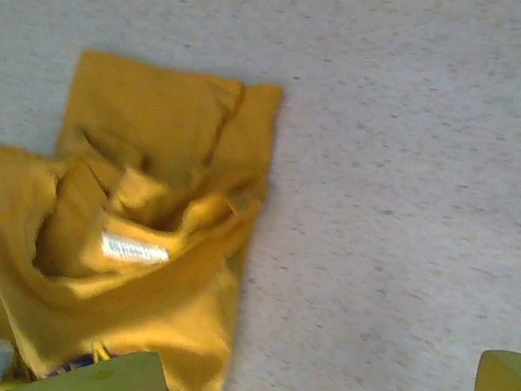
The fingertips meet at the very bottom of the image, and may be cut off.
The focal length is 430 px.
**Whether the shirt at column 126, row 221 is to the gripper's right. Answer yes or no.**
No

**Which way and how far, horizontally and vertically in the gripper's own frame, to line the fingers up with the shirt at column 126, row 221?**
Shift 143 millimetres left and 75 millimetres down.

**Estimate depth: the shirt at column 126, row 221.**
Roughly 322 millimetres from the viewpoint.

